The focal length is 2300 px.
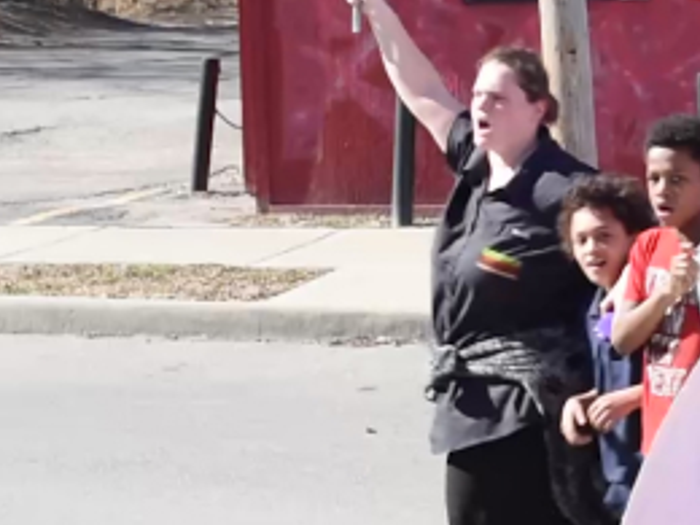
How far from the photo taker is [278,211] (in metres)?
16.1

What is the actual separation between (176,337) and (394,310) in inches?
45.6

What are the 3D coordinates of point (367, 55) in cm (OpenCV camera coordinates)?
(12, -141, 1567)

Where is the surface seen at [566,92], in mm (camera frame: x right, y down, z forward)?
(1040, -815, 11010)

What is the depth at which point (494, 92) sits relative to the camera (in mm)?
5608

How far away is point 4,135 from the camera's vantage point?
2374 centimetres

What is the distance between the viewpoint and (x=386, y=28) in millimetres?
6436

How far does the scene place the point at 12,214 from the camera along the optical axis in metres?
17.3

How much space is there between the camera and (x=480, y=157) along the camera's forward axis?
19.2 feet

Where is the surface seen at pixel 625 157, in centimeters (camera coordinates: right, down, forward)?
(185, -70, 1538)

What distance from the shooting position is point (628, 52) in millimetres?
15284

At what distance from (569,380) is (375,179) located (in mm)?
10344

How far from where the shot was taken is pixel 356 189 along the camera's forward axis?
16.0 metres

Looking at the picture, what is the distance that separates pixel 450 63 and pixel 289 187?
1500mm

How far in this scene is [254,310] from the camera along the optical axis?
39.5 feet
